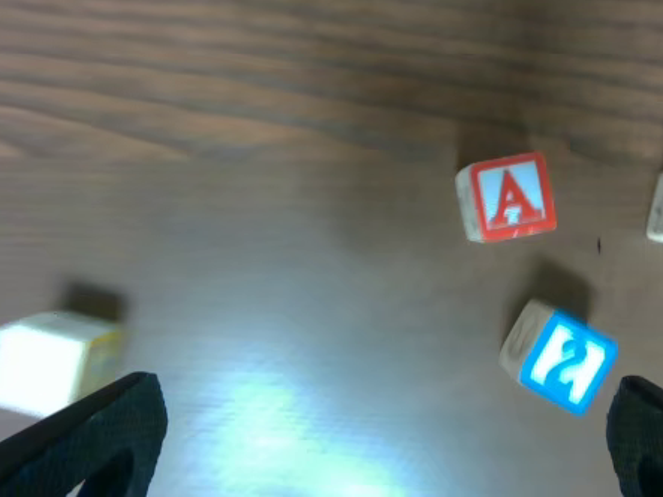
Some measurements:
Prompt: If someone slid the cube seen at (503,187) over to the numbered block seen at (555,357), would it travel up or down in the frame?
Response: Down.

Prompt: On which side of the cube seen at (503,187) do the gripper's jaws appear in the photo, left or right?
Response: Left.

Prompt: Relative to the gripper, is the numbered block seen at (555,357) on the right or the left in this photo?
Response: Right.

